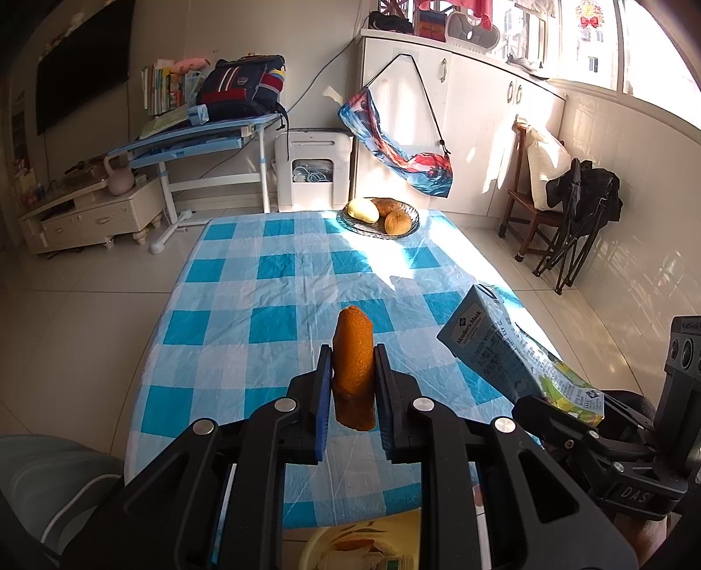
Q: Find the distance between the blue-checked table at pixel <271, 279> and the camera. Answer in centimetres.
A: 35 cm
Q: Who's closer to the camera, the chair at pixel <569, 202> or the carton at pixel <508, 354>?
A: the carton
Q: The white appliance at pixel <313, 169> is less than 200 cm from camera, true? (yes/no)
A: yes
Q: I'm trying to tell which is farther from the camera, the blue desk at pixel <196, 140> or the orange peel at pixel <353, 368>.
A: the blue desk
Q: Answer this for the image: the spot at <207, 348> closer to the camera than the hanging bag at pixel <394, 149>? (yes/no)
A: yes
